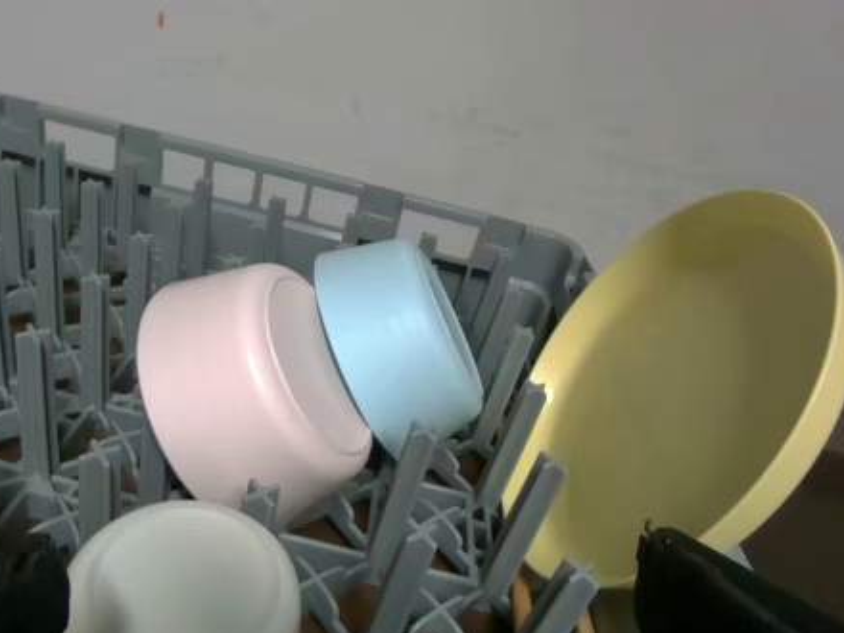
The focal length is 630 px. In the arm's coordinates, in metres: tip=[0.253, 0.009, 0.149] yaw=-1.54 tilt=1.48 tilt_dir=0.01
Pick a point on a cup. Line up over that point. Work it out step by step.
Cup: at (398, 338)
Going straight down, the gripper lands: below the picture
Error right in the picture ≈ 0.037 m
Error up in the picture ≈ 0.173 m
Picture right, in the arm's axes = (cos(yaw), sin(yaw)) = (cos(-1.54), sin(-1.54)) = (0.031, -1.000)
Picture up, in the arm's axes = (-sin(yaw), cos(yaw)) = (1.000, 0.031)
Move = error right × picture right + error up × picture up = 0.037 × (0.031, -1.000) + 0.173 × (1.000, 0.031) = (0.174, -0.032) m
Goal = tip + move = (0.253, 0.009) + (0.174, -0.032) = (0.427, -0.023) m
Distance to move = √(0.174² + (-0.032)²) = 0.177 m
Already lined up (within 0.02 m)? 0.177 ≥ 0.02, so no
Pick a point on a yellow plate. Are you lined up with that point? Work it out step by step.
Yellow plate: at (695, 365)
Going straight down, the gripper lands: below the picture
Error right in the picture ≈ 0.166 m
Error up in the picture ≈ 0.164 m
Picture right, in the arm's axes = (cos(yaw), sin(yaw)) = (cos(-1.54), sin(-1.54)) = (0.031, -1.000)
Picture up, in the arm's axes = (-sin(yaw), cos(yaw)) = (1.000, 0.031)
Move = error right × picture right + error up × picture up = 0.166 × (0.031, -1.000) + 0.164 × (1.000, 0.031) = (0.169, -0.161) m
Goal = tip + move = (0.253, 0.009) + (0.169, -0.161) = (0.422, -0.152) m
Distance to move = √(0.169² + (-0.161)²) = 0.233 m
Lined up (within 0.02 m)? 0.233 ≥ 0.02, so no
